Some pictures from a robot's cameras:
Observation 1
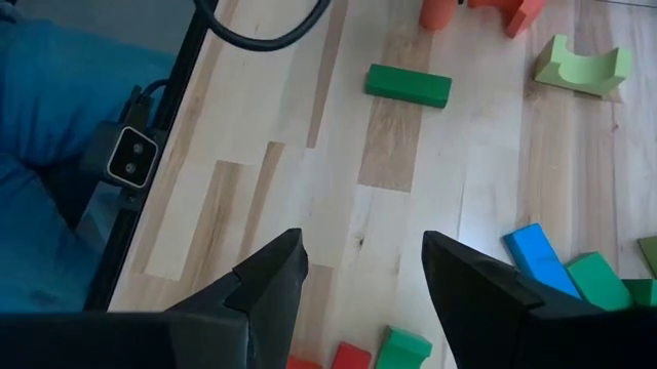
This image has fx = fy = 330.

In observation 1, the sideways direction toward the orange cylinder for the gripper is right.
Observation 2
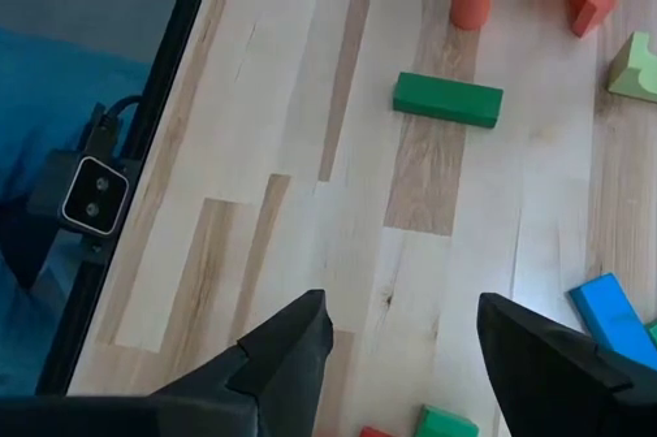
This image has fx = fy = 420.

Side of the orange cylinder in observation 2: right.
